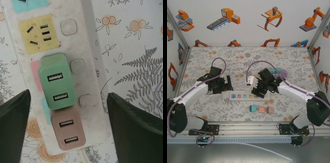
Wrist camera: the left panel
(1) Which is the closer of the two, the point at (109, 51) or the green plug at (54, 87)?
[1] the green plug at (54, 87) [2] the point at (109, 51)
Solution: [1]
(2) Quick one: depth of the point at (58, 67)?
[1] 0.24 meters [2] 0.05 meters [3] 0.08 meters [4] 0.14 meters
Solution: [4]
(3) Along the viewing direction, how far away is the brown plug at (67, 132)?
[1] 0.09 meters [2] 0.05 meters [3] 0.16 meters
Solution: [3]
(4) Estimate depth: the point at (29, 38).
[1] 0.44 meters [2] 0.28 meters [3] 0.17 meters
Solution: [3]
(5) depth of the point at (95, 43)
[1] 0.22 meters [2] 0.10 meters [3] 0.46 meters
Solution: [1]
